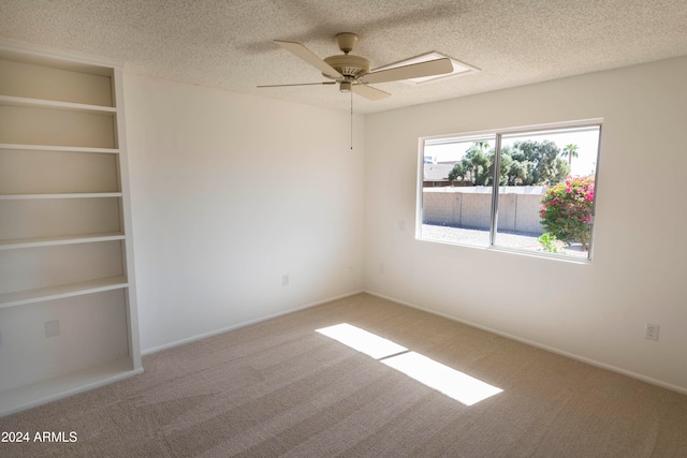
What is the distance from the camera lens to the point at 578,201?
3217 mm

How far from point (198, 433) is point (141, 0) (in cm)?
244

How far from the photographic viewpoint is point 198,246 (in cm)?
351

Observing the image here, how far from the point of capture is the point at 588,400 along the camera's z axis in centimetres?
259

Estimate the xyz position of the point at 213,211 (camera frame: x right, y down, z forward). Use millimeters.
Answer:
(-1277, -168, 3580)

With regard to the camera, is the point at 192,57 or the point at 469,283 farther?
the point at 469,283

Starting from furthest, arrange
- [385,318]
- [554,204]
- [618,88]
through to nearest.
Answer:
[385,318] > [554,204] > [618,88]

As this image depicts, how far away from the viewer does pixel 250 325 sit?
3914mm

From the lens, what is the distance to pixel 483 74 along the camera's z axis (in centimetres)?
301

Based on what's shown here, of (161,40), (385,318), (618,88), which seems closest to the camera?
(161,40)

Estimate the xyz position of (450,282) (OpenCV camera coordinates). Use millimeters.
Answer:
(1203, 604, 4117)

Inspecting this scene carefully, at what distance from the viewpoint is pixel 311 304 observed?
4.52m

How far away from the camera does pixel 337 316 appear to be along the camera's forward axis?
418 cm

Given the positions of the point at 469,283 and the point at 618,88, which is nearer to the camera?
the point at 618,88

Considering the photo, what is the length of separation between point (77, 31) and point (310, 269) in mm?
3096

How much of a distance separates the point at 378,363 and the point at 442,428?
0.90 metres

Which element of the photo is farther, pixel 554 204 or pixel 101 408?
pixel 554 204

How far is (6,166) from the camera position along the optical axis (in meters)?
2.55

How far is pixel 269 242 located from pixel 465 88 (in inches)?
100.0

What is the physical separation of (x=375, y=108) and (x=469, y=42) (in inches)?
84.2

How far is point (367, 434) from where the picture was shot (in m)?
2.25

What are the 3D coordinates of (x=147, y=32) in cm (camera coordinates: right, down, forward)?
(-117, -117, 218)

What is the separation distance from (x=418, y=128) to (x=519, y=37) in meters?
2.02
